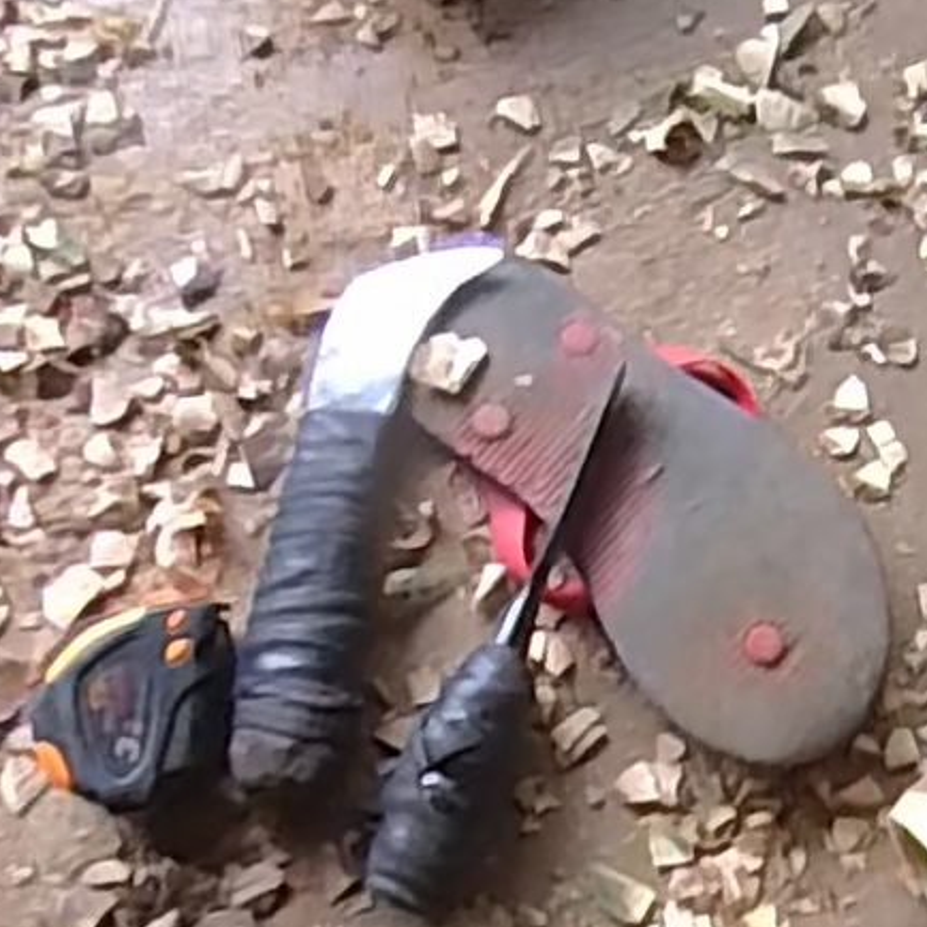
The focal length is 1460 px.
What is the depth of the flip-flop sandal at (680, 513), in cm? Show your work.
Edges: (470, 281), (861, 726)
Physical size parallel to the image plane ≈ 21.6 cm
Apparent size = √((861 − 470)² + (726 − 281)²) = 592 px
Depth = focal length × physical size / apparent size = 1460 × 21.6 / 592 = 53.3 cm
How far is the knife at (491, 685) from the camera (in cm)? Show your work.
Edges: (618, 370), (406, 915)
Physical size parallel to the image plane ≈ 20.8 cm
Apparent size = √((618 − 406)² + (915 − 370)²) = 585 px
Depth = focal length × physical size / apparent size = 1460 × 20.8 / 585 = 51.9 cm
